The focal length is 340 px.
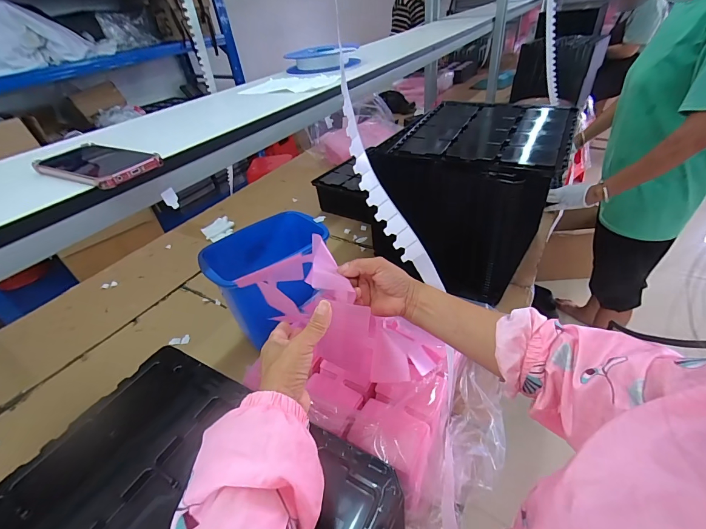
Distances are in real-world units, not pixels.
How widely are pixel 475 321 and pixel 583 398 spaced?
12.1cm

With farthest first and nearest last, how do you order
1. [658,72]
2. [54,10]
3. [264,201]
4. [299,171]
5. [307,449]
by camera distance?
[54,10], [299,171], [264,201], [658,72], [307,449]

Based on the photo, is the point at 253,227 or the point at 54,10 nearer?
the point at 253,227

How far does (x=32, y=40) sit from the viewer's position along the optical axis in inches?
64.89

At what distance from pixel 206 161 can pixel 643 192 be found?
1195 mm

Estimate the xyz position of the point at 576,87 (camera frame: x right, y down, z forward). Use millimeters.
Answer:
(1221, -969, 1857)

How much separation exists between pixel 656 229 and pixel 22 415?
170.0cm

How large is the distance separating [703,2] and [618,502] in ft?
3.919

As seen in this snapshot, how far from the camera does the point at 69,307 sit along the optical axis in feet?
3.240

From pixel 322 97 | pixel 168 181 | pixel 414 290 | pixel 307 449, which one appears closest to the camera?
pixel 307 449

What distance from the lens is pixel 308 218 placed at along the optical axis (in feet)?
2.525

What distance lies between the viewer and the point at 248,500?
22.5 centimetres

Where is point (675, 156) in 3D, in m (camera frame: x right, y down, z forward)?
(0.775, -0.260, 0.817)

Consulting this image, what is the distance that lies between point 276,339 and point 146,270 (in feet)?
3.112

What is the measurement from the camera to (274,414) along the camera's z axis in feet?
0.868

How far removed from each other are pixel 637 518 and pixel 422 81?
249.0 cm

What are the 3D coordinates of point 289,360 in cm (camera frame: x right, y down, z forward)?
(-5.7, 8.7, 30.7)

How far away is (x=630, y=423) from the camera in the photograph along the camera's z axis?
9.03 inches

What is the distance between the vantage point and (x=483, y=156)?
677mm

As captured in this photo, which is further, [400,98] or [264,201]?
[400,98]

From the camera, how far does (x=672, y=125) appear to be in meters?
0.943

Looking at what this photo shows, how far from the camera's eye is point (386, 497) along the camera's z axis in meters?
0.286

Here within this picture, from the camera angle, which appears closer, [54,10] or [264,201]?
[264,201]
